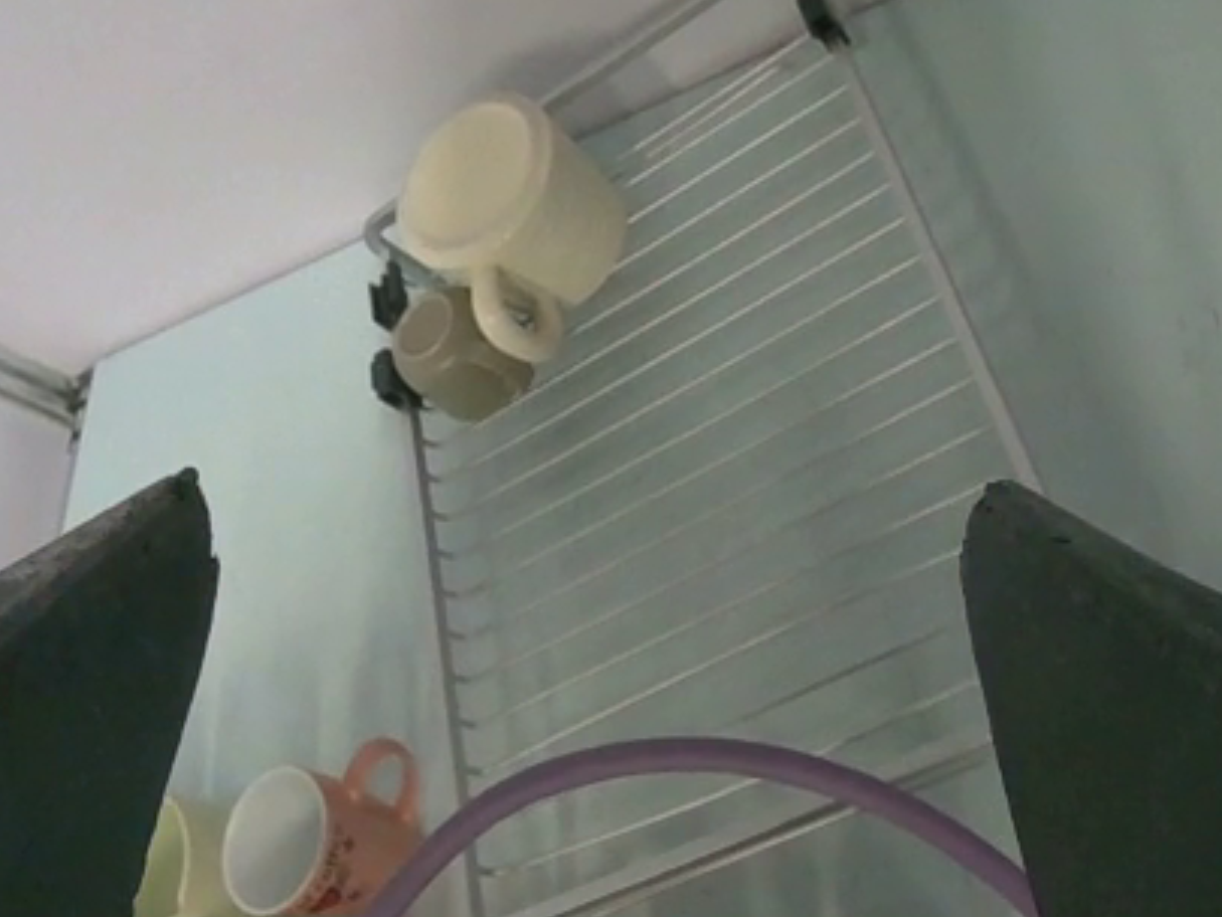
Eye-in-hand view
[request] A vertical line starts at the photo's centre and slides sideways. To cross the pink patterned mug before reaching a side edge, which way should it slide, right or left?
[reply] left
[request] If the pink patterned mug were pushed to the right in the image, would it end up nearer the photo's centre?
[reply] yes
